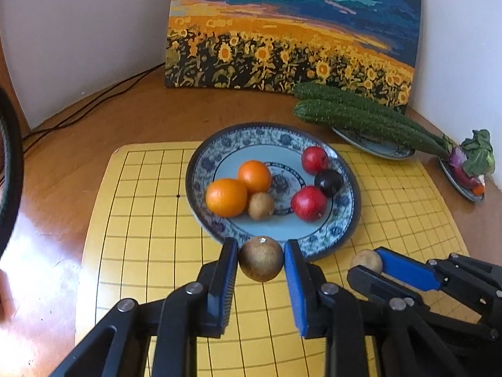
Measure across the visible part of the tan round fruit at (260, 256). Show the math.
Actual span ≈ 2.4 cm
Endpoints: (251, 238), (271, 279)
Span in pixels = sqrt((271 - 251)^2 + (279 - 238)^2) = 46 px
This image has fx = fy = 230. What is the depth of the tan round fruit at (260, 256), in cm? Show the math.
Depth = focal length * actual span / span in pixels = 230 * 2.4 / 46 = 12.0 cm
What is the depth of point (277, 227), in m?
0.198
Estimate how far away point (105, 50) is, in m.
0.289
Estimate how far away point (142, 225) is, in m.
0.183
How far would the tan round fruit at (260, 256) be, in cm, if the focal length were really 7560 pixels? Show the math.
Depth = focal length * actual span / span in pixels = 7560 * 2.4 / 46 = 394.4 cm
